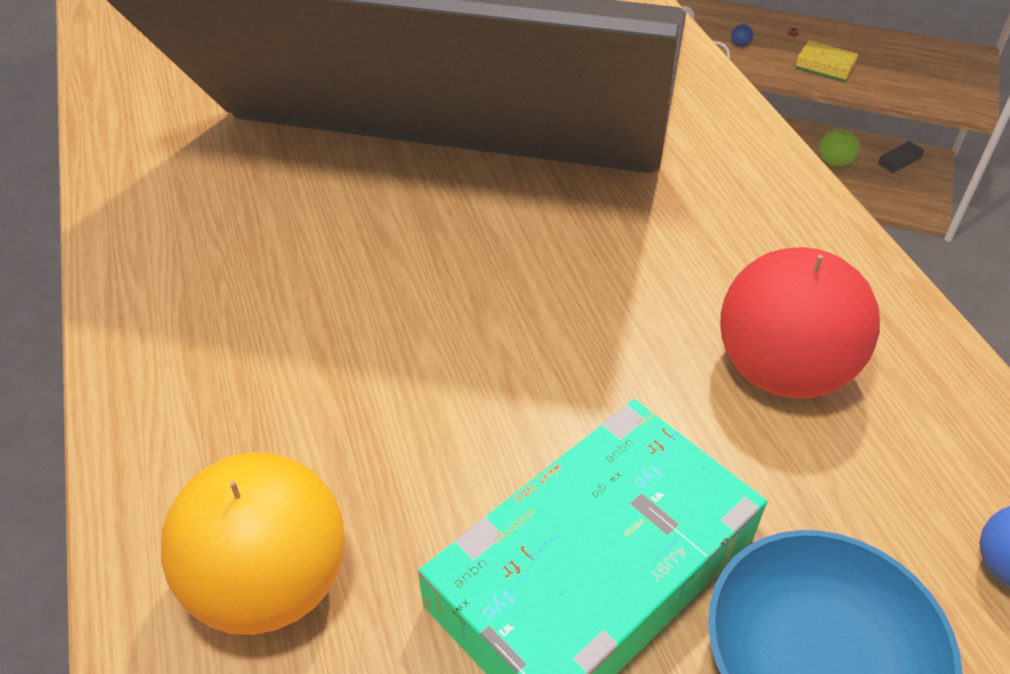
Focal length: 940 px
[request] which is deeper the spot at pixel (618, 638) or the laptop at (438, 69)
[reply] laptop at (438, 69)
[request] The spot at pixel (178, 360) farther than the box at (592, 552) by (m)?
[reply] 0.122
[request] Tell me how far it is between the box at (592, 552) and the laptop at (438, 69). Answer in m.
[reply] 0.289
